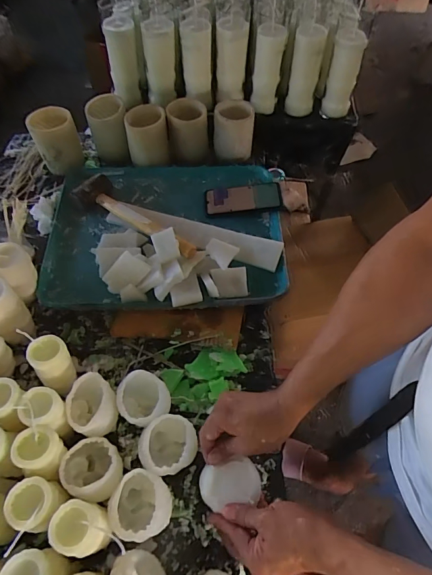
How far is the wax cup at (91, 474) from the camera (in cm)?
51.7
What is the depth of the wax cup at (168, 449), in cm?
53.6
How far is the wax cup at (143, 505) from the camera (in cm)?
49.8
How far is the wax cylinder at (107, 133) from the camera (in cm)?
87.9
